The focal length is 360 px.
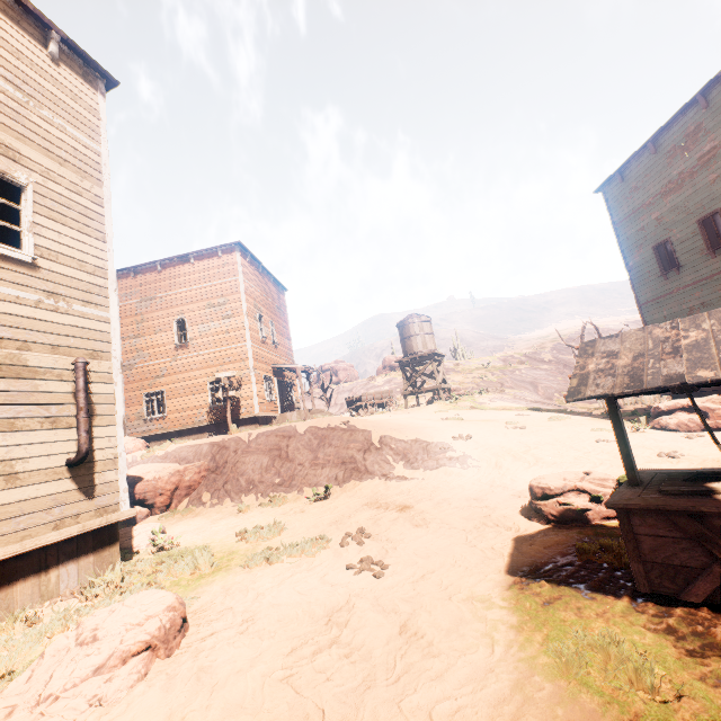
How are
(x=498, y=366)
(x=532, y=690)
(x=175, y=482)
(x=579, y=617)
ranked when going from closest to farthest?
(x=532, y=690) → (x=579, y=617) → (x=175, y=482) → (x=498, y=366)

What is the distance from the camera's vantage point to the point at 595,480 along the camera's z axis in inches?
216

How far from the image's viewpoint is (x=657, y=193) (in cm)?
1484

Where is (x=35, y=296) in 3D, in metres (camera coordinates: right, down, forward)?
(-5.73, -1.12, 6.35)

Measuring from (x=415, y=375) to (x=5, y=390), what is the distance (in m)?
21.4

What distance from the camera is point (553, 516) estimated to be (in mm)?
5242

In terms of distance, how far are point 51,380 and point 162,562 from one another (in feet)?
12.5

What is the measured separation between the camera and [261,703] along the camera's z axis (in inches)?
106

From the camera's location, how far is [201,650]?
3.58m

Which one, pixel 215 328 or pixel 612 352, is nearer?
pixel 612 352

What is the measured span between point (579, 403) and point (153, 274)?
33996 millimetres

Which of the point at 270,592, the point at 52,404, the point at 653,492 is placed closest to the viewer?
the point at 653,492

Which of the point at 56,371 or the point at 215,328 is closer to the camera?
the point at 56,371

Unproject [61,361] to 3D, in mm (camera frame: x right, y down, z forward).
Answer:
(-5419, 10, 6531)

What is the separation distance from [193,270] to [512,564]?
73.3 feet

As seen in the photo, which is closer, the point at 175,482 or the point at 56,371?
the point at 56,371

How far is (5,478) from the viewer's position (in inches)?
214

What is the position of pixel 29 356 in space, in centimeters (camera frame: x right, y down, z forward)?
(-557, -7, 607)

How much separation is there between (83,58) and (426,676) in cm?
1276

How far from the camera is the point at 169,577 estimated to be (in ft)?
19.2

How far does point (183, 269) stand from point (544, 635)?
930 inches

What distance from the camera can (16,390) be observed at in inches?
228

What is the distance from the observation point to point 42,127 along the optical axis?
7.12 meters
